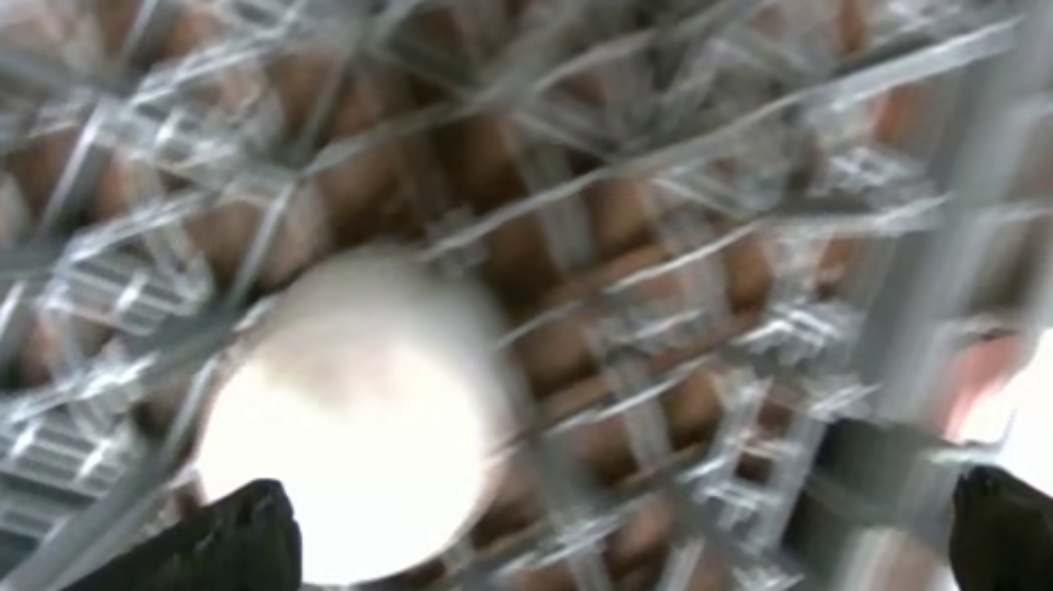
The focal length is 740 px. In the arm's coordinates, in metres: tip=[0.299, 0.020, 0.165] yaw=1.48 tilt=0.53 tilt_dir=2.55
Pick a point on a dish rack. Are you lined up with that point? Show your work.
Dish rack: at (729, 91)
Spot straight below the gripper: (478, 349)
Offset right in the picture ~ 0.088 m
Offset up in the picture ~ 0.094 m
Picture right, in the arm's axes = (cos(yaw), sin(yaw)) = (cos(1.48), sin(1.48)) = (0.091, 0.996)
Picture up, in the arm's axes = (-sin(yaw), cos(yaw)) = (-0.996, 0.091)
Move = offset right * picture right + offset up * picture up = 0.088 * (0.091, 0.996) + 0.094 * (-0.996, 0.091) = (-0.086, 0.096) m
Target = tip + move = (0.299, 0.020) + (-0.086, 0.096) = (0.213, 0.116) m
Distance to move = sqrt((-0.086)**2 + 0.096**2) = 0.129 m
Lined up (within 0.02 m)? 0.129 >= 0.02, so no
